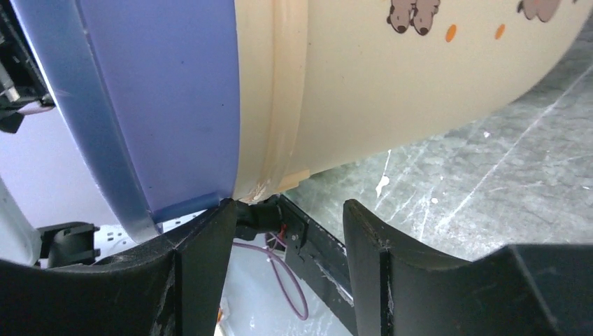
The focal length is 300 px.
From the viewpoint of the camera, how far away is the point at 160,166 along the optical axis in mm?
108

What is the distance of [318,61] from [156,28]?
0.06 meters

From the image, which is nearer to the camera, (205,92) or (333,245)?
(205,92)

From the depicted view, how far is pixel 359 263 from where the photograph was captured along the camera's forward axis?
10.6 centimetres

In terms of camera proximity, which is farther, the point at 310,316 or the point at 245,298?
the point at 245,298

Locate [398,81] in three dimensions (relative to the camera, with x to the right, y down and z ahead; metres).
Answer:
(0.044, -0.039, 0.140)

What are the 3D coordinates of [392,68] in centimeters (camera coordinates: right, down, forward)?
(4.0, -4.3, 13.4)

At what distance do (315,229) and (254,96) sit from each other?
0.47 metres

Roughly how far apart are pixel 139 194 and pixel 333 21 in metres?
0.09

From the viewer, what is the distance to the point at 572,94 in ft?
0.84

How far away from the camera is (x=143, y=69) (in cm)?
8.8

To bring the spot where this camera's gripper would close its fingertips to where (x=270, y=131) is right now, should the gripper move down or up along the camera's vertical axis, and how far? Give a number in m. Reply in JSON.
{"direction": "up", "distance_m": 0.033}

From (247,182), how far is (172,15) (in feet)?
0.24

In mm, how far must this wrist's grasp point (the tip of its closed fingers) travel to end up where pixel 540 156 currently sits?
260

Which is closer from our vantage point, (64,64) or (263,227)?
(64,64)

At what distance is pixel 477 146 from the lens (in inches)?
12.69

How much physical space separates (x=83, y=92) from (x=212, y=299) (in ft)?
0.26

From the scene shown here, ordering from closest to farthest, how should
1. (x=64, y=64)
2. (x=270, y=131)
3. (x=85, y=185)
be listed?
(x=64, y=64), (x=270, y=131), (x=85, y=185)

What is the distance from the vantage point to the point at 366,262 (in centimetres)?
9.5

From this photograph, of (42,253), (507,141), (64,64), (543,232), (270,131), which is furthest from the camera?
(42,253)

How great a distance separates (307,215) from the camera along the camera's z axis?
1.909ft

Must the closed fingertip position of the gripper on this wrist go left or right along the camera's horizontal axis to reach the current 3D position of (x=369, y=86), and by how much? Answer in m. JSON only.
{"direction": "right", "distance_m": 0.035}

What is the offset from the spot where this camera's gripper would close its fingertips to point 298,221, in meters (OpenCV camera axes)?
(0.000, 0.088, 0.444)

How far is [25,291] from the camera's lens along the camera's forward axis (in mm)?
39

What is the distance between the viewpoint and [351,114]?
139mm

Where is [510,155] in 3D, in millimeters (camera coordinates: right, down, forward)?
(206, -11, 296)

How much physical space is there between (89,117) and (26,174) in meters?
0.78
